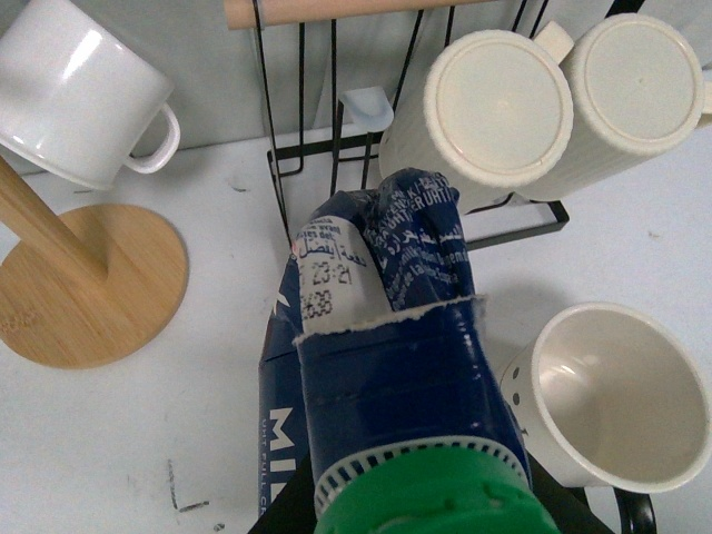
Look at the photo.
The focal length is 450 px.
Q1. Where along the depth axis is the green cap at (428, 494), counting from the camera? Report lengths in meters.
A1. 0.048 m

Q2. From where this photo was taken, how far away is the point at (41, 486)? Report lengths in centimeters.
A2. 25.9 cm

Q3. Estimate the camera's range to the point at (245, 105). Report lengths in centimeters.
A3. 34.1 cm

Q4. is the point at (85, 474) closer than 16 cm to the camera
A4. no

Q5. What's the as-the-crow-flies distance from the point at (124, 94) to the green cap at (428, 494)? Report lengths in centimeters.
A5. 22.7 cm

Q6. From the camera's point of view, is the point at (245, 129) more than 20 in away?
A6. no

